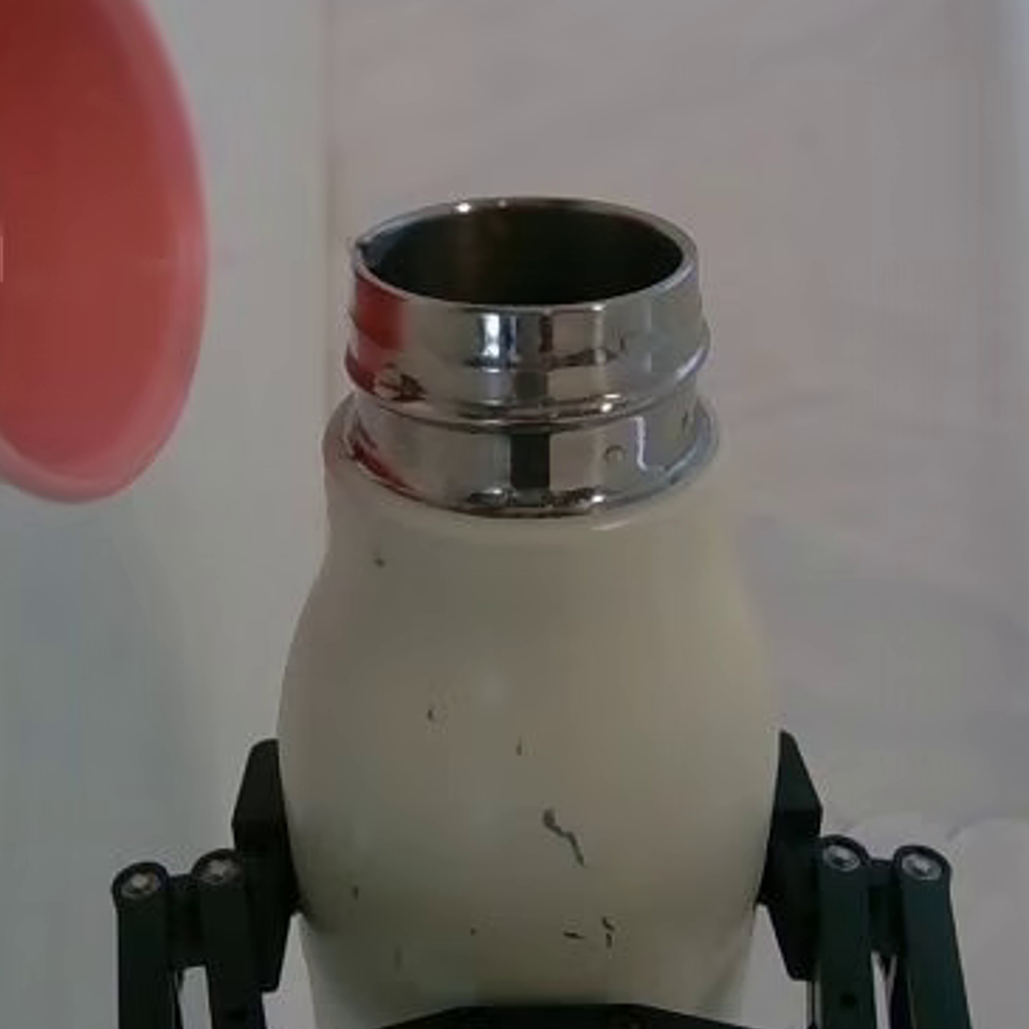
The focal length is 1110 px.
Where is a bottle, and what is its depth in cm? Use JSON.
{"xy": [531, 720], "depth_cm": 12.4}
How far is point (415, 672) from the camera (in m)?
0.127
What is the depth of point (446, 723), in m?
0.126
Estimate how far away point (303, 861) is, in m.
0.146
